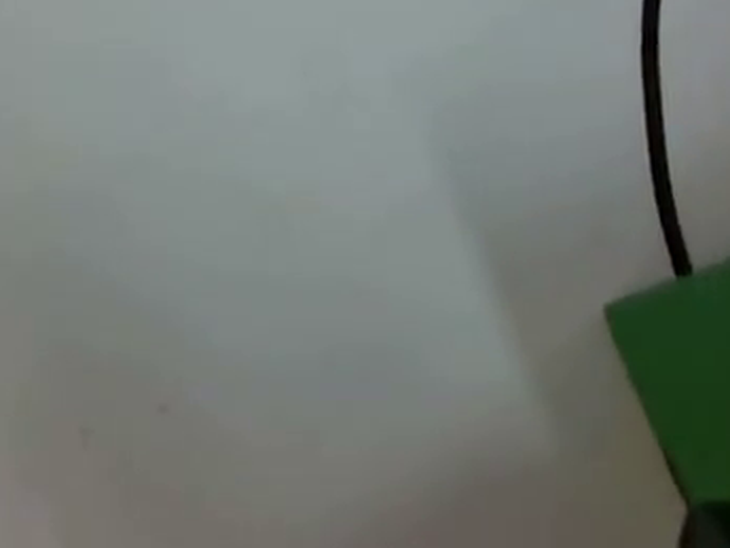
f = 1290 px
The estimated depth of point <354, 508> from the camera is 0.15 m.
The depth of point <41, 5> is 0.15 m.
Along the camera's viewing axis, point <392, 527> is 0.15 m out.
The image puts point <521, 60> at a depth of 0.16 m.
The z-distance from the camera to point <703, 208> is 0.16 m.
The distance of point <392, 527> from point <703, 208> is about 0.05 m.
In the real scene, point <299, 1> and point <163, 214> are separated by 0.03 m, point to point.
